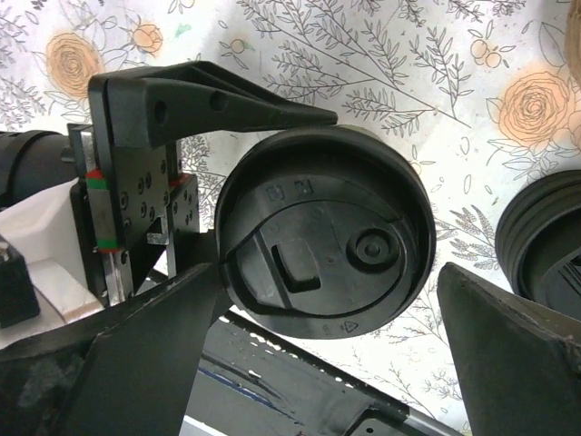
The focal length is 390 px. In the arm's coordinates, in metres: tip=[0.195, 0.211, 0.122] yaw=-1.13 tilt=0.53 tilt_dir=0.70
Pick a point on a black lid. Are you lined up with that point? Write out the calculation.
Black lid: at (324, 245)
Going straight down, the gripper lands at: (324, 270)
Offset right in the picture: about 0.001 m
Offset up in the picture: about 0.012 m
Picture right, in the arm's axes = (cos(yaw), sin(yaw)) = (cos(-1.13), sin(-1.13)) = (0.427, -0.904)
Picture up, in the arm's axes = (-sin(yaw), cos(yaw)) = (0.904, 0.427)
Move = offset right * picture right + offset up * picture up = 0.001 * (0.427, -0.904) + 0.012 * (0.904, 0.427) = (0.011, 0.004) m
Goal = tip + move = (0.195, 0.211) + (0.011, 0.004) = (0.206, 0.215) m
Length of the move = sqrt(0.011^2 + 0.004^2) = 0.012 m
Lined up (within 0.02 m)? 0.012 < 0.02, so yes
